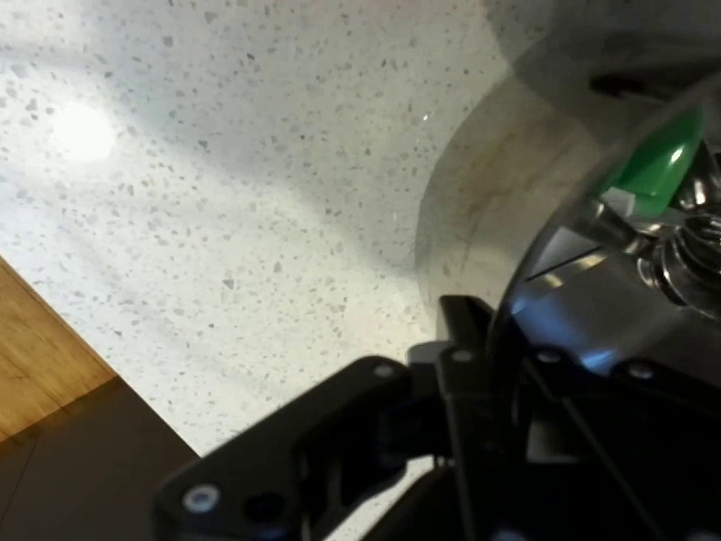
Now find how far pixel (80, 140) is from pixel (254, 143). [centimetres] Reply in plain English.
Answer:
From pixel (254, 143) to pixel (80, 140) it is 6.0 centimetres.
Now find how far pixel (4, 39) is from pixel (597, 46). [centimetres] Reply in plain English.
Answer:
From pixel (597, 46) to pixel (4, 39) it is 21.5 centimetres.
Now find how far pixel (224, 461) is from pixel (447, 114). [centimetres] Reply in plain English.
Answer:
From pixel (447, 114) to pixel (224, 461) it is 17.2 centimetres.
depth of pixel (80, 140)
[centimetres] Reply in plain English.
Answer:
Pixel (80, 140) appears at a camera distance of 19.7 centimetres.
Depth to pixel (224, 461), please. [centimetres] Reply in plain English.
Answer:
The range from the camera to pixel (224, 461) is 9.2 centimetres.
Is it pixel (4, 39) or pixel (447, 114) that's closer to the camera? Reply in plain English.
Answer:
Between pixel (4, 39) and pixel (447, 114), the one that comes first in depth is pixel (4, 39).
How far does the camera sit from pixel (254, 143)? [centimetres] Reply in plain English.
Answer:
The photo places pixel (254, 143) at a depth of 21.1 centimetres.
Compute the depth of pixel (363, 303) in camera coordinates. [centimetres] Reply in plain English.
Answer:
Pixel (363, 303) appears at a camera distance of 25.3 centimetres.
